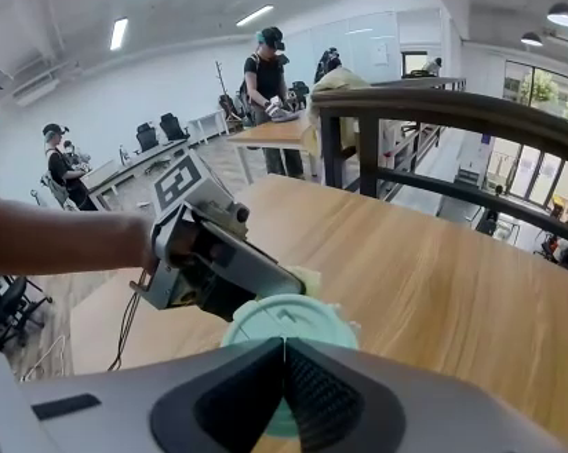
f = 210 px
The camera depth at point (379,54) is 3.27 m.
Out of point (330,282) and point (308,46), the one further from the camera is point (308,46).
distance from point (330,282) to point (149,205) is roughly 3.36 m
Between point (406,159) and point (91,248), the more distant from the lens is point (406,159).
The range from the camera to point (149,205) is 2.90 m.
The range from the camera to point (141,200) is 3.18 m.
